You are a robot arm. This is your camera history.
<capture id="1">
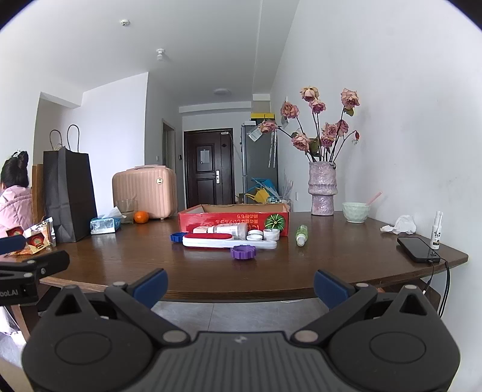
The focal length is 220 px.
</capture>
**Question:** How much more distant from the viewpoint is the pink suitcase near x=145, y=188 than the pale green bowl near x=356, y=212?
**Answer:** 0.191 metres

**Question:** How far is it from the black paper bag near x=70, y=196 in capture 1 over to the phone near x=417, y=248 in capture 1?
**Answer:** 1.010 metres

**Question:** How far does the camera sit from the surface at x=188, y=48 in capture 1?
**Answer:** 2.252 metres

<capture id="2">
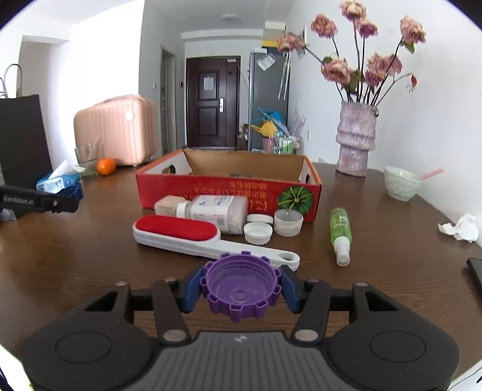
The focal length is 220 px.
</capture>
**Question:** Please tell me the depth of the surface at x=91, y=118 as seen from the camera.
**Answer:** 0.581 metres

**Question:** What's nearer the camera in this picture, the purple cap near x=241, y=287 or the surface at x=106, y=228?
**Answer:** the purple cap near x=241, y=287

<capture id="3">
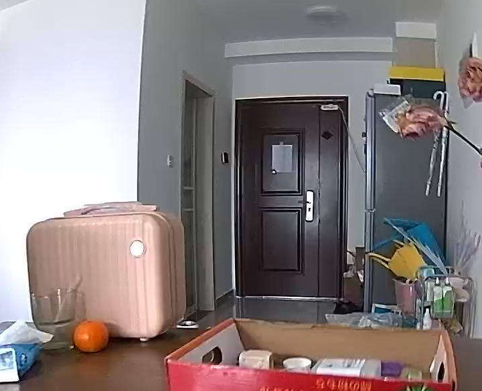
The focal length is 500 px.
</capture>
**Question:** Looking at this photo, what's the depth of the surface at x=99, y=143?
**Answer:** 3.263 metres

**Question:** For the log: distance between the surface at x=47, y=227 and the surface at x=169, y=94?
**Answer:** 2.943 metres

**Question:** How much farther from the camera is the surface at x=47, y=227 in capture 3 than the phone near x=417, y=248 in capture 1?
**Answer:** 0.523 metres

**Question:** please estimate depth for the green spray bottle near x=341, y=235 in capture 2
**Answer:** 0.290 metres

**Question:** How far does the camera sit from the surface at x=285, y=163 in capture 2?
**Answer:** 0.548 metres

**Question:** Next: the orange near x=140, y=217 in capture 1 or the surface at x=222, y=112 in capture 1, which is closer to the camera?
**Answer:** the orange near x=140, y=217 in capture 1

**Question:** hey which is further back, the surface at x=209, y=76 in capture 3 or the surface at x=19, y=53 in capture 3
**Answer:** the surface at x=209, y=76 in capture 3

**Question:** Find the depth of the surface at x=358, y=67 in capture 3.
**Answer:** 5.070 metres

